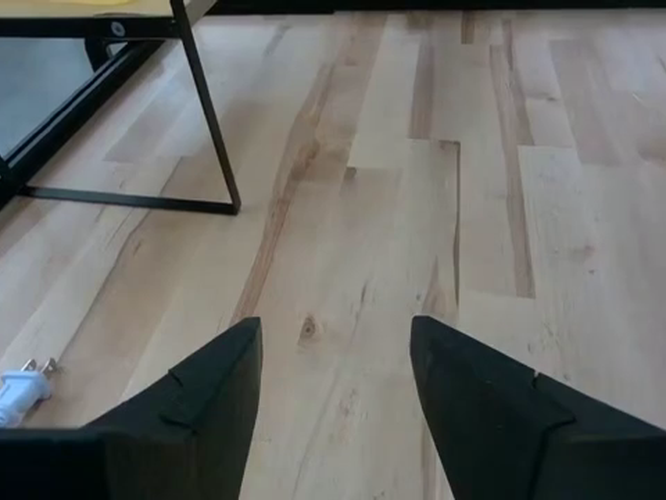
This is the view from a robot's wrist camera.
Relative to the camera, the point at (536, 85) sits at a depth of 43.3 cm.
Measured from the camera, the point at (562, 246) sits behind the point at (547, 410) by 23.3 cm.
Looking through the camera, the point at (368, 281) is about 28.5 cm away.
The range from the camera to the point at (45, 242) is 31.9 cm.
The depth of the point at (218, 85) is 46.6 cm.
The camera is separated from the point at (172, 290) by 28.5 cm.
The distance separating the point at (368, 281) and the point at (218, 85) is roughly 30.1 cm.
